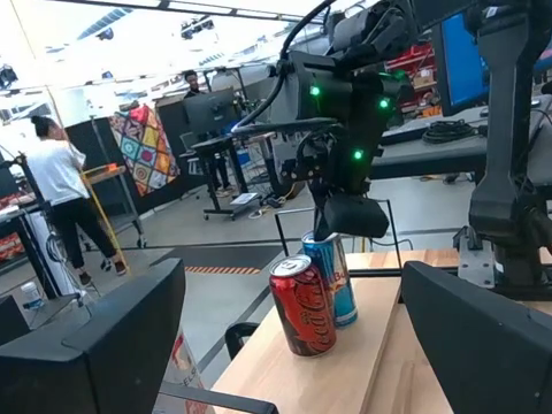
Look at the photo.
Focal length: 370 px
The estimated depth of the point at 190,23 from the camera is 18.0 feet.
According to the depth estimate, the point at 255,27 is 18.6 feet from the camera.
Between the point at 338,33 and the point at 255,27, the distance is 19.3 feet.
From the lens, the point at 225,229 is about 13.9 feet away.
